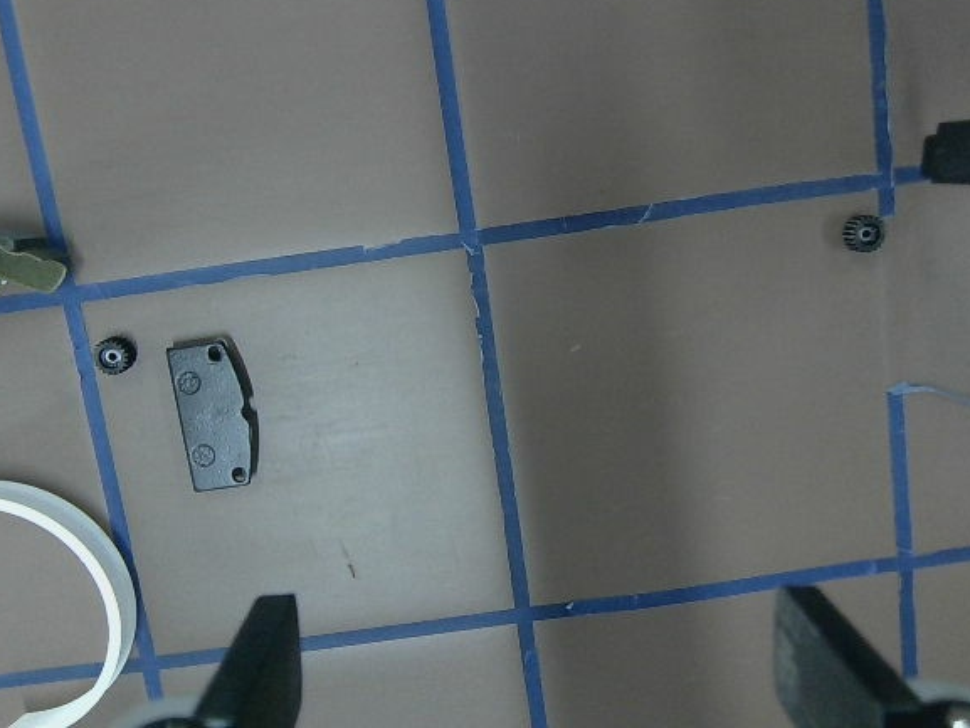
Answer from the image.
Give the straight-line distance between the small black bearing gear at [863, 231] and the tool tip. A rough figure will do.
approximately 37 cm
I want to know the distance between the gripper fingertips and the small black toothed gear at [116, 353]. A rough figure will do.
approximately 37 cm
